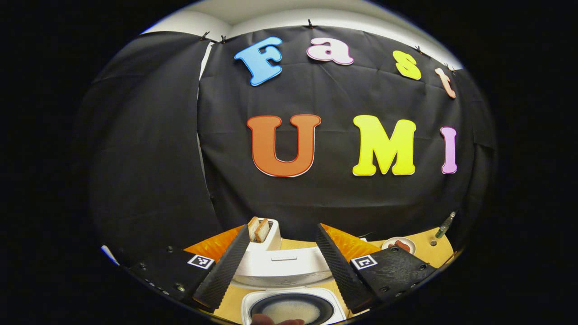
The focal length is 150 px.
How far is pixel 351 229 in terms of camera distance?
0.65 m

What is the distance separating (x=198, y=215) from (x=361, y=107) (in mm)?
1023

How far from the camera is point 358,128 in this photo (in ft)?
1.90

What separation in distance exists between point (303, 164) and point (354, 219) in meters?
0.42

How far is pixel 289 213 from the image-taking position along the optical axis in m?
0.68

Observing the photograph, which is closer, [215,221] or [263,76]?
[263,76]

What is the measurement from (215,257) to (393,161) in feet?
2.46

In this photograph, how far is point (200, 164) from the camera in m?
0.64

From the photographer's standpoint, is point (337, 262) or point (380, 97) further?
point (380, 97)

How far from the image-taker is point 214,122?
0.64 metres

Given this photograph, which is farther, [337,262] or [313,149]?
[313,149]

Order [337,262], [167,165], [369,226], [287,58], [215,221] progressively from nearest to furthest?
[337,262], [167,165], [287,58], [369,226], [215,221]

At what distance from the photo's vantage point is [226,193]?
74.8 cm

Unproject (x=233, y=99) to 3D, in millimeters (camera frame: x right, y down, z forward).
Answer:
(-284, -382, 636)

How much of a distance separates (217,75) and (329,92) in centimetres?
62.5

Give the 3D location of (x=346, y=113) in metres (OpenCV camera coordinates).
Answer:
(0.262, -0.261, 0.574)

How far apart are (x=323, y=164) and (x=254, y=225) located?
16.09 inches

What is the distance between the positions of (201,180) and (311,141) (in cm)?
59.5

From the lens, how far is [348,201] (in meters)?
0.63

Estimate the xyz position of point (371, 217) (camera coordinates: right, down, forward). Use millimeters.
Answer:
(436, 317, 619)

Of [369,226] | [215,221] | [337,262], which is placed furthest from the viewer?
[215,221]

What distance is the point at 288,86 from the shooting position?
59.3 centimetres

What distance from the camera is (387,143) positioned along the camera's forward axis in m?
0.55
